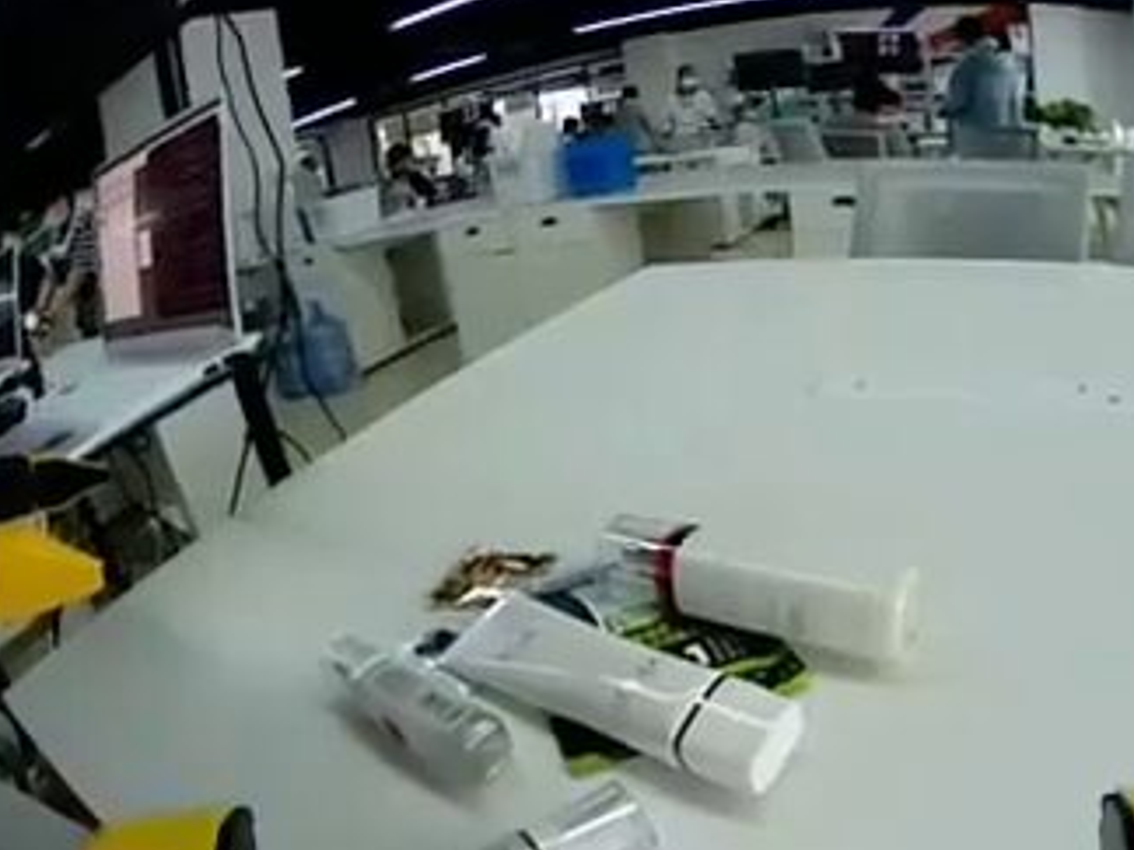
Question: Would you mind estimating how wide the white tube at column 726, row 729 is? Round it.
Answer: 4 cm

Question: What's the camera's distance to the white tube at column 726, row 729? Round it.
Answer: 27 cm

